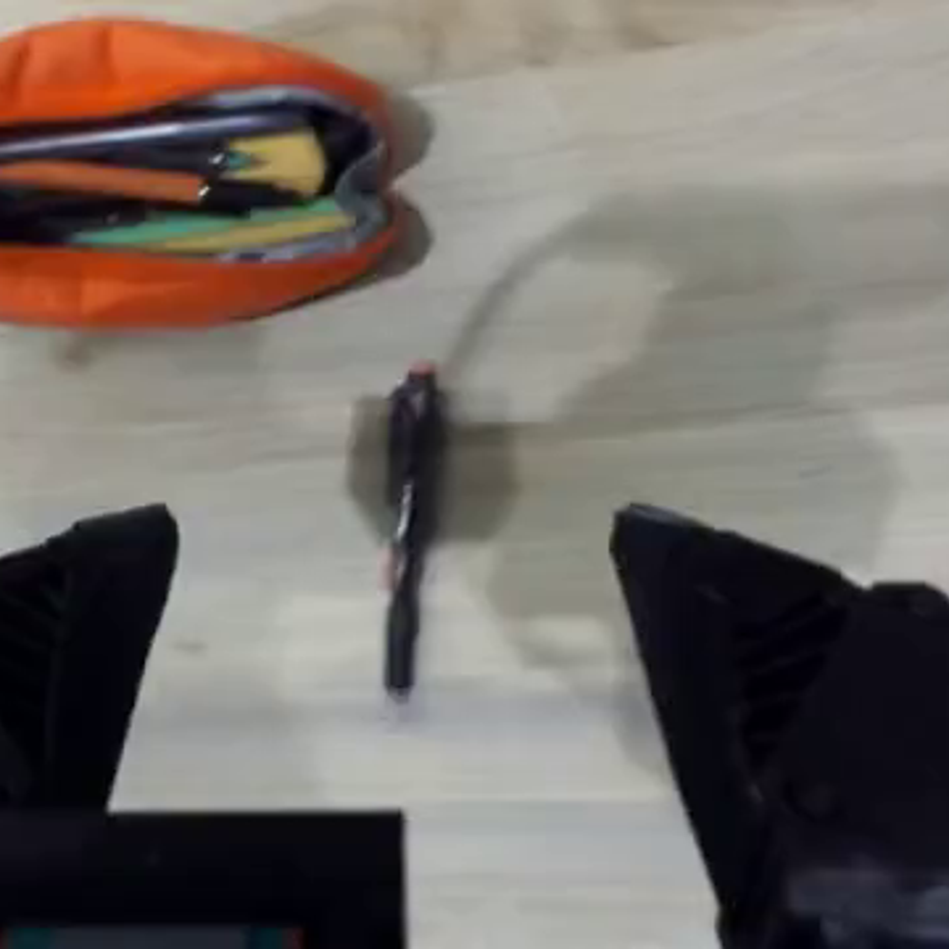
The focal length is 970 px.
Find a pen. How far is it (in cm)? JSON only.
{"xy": [415, 399], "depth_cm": 36.5}
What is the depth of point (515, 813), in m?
0.387
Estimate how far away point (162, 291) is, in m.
0.307
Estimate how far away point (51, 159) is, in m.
0.347
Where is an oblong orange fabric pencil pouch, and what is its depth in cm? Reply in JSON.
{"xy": [122, 175], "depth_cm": 34.4}
